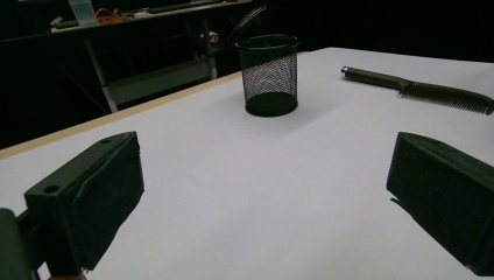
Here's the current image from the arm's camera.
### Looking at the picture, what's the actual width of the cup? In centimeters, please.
7.7

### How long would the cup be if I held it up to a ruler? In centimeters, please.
11.8

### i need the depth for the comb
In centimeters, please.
37.2

